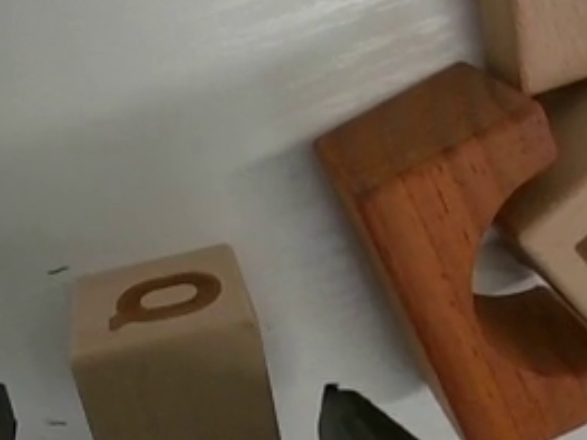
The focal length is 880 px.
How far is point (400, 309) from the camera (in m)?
0.143
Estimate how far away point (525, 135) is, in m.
0.126
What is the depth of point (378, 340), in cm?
17.2
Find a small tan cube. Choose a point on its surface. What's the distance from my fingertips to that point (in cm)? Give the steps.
Where the fingertips would meet: at (160, 407), depth ≈ 14.9 cm
Small tan cube: at (170, 362), depth ≈ 13.6 cm
Forward = object depth − fingertip depth = 13.6 − 14.9 = -1.3 cm
Right of the fingertips ≈ 0.2 cm
Down from the fingertips ≈ -0.9 cm
Total distance = √(forward² + right² + down²) = √((-1.3)² + 0.2² + (-0.9)²) = 1.6 cm
